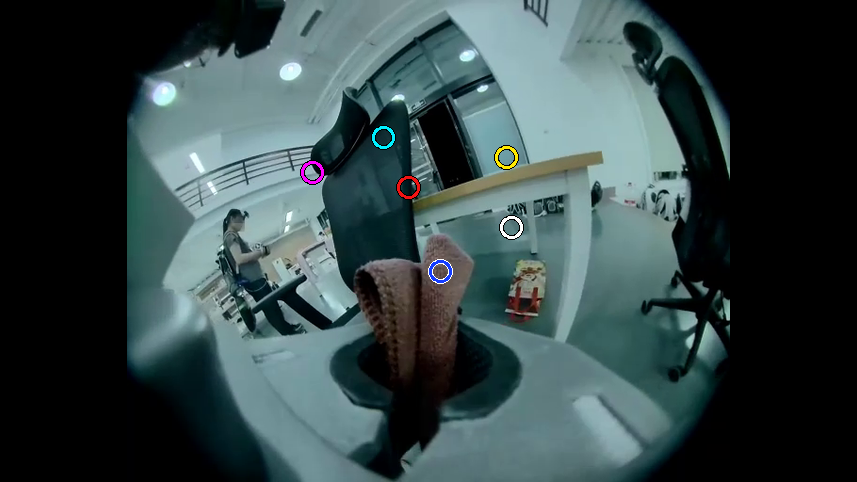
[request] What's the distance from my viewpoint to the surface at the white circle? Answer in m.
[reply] about 1.76 m
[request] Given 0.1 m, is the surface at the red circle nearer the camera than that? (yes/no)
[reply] no
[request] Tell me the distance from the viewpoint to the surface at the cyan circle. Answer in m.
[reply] about 0.27 m
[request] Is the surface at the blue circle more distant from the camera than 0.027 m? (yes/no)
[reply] yes
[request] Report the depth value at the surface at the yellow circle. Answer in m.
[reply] about 2.17 m
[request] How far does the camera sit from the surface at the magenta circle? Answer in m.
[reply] about 3.01 m
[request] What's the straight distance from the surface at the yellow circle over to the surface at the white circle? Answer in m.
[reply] about 1.42 m
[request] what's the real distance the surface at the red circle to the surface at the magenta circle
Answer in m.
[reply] about 4.55 m
